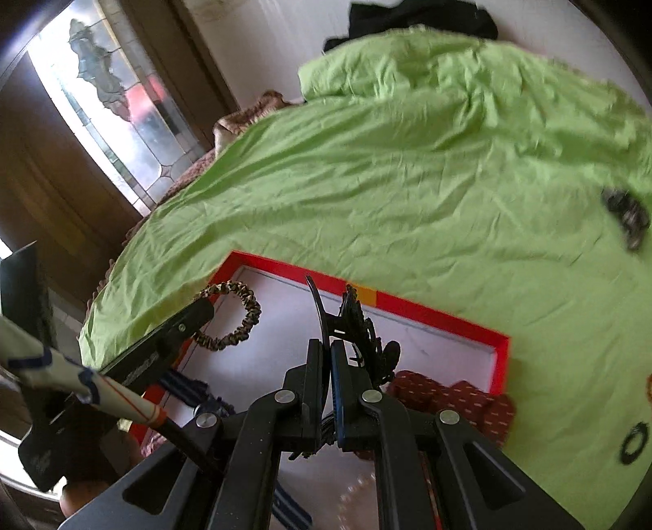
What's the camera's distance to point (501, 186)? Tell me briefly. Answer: The distance between the lens and point (501, 186) is 9.5 inches.
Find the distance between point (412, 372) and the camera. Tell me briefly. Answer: Looking through the camera, point (412, 372) is about 6.2 inches away.
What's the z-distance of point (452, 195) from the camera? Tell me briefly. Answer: Point (452, 195) appears at a camera distance of 10.0 inches.
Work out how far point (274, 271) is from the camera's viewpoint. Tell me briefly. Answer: The estimated depth of point (274, 271) from the camera is 9.3 inches.
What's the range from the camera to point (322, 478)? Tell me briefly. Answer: Point (322, 478) has a depth from the camera of 5.4 inches.
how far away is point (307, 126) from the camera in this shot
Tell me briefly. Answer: The camera sees point (307, 126) at a depth of 14.6 inches.
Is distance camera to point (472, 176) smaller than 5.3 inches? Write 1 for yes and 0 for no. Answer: 0
